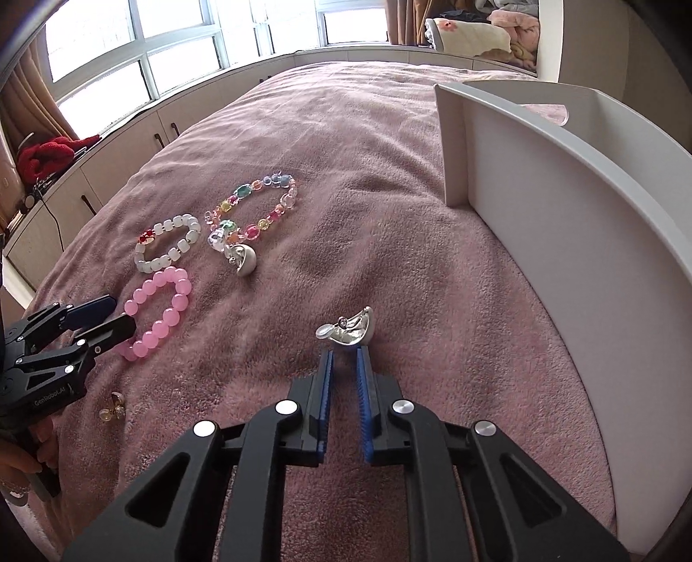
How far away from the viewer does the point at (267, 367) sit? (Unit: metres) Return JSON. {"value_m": 0.125}
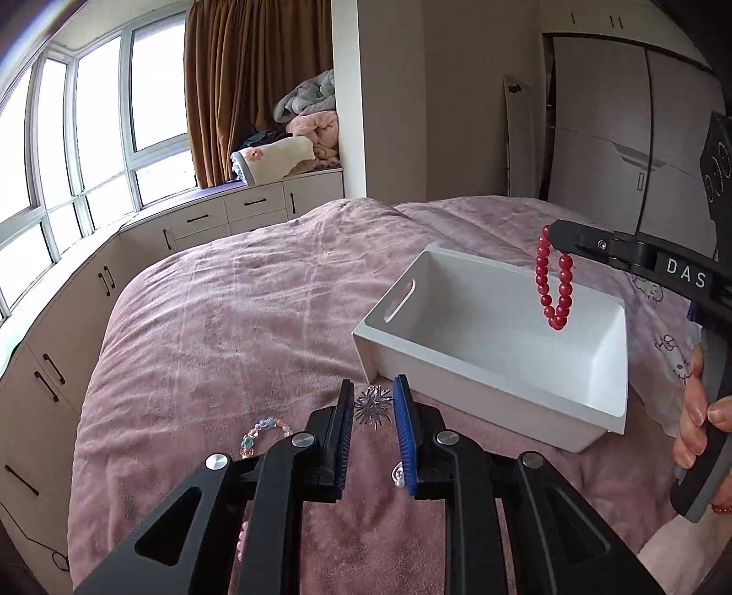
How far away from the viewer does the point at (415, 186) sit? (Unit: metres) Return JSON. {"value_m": 1.465}
